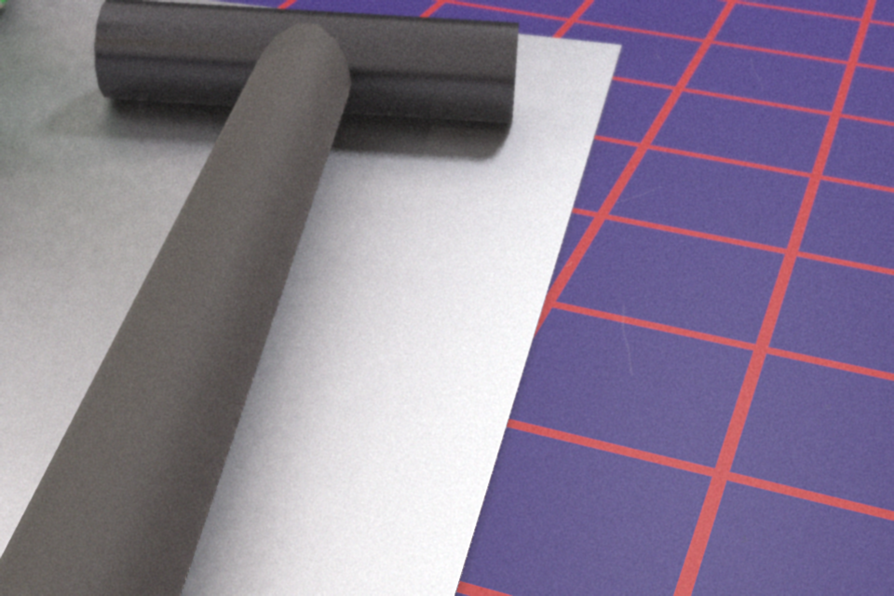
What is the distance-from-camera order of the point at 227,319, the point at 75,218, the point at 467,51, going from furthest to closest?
1. the point at 467,51
2. the point at 75,218
3. the point at 227,319

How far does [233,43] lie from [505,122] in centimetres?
7.5

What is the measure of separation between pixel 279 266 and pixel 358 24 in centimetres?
11.5

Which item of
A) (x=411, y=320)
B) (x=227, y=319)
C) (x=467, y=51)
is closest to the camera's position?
(x=227, y=319)

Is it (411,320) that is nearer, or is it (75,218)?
(411,320)

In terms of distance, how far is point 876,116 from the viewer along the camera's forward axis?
39.0cm

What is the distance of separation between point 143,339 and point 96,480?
37 mm

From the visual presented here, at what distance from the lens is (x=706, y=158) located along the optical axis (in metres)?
0.360

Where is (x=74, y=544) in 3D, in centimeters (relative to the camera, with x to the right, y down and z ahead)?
(-4.9, 3.2, 18.0)

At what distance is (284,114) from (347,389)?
0.257 ft

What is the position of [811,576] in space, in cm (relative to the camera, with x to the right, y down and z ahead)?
(5.8, 4.5, 22.0)

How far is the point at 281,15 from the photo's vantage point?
36.2 cm

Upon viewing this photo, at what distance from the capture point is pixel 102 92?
0.368 metres

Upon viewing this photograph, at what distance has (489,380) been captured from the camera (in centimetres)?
26.4

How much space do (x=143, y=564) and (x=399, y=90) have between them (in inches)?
7.83

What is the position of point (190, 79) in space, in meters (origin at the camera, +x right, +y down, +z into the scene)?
(-0.067, -0.057, 0.361)

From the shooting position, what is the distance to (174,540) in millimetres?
192

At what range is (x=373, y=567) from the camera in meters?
0.217

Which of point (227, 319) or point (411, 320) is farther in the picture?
point (411, 320)

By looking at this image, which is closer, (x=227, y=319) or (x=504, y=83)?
(x=227, y=319)

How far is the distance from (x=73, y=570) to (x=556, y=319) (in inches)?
5.29

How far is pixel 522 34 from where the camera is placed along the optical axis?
43.5cm

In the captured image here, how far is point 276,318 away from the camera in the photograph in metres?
0.280
